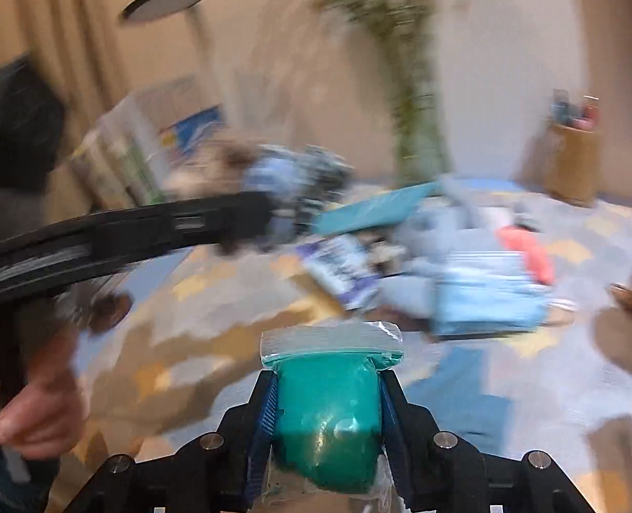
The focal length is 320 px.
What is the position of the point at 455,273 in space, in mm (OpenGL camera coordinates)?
(101, -11, -215)

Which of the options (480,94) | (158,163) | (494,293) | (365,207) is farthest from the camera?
(158,163)

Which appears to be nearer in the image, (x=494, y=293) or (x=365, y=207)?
(x=494, y=293)

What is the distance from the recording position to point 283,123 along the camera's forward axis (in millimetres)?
575

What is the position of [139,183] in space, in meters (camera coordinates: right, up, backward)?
(-0.320, 0.142, -0.512)

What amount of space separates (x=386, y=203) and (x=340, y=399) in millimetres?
243

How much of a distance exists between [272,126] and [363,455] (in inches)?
23.79

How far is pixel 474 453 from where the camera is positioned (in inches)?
2.40

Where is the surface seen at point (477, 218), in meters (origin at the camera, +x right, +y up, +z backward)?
(0.147, 0.038, -0.266)

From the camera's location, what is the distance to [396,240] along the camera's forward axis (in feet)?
0.881

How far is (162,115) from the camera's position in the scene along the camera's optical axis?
50.4 centimetres

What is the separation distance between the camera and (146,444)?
0.692 ft

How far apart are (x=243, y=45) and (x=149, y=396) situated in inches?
23.14

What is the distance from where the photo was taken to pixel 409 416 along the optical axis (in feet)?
0.264

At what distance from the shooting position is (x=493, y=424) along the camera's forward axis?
0.531 ft

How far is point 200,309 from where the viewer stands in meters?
0.353

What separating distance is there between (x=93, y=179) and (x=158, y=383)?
0.536 meters

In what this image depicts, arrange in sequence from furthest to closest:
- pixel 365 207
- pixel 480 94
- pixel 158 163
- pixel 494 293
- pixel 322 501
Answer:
pixel 158 163
pixel 480 94
pixel 365 207
pixel 494 293
pixel 322 501

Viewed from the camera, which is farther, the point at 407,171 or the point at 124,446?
the point at 407,171

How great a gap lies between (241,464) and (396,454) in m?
0.042

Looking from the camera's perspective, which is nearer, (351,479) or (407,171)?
(351,479)

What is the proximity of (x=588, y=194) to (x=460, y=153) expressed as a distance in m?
0.220

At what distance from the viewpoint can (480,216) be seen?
26.8 centimetres
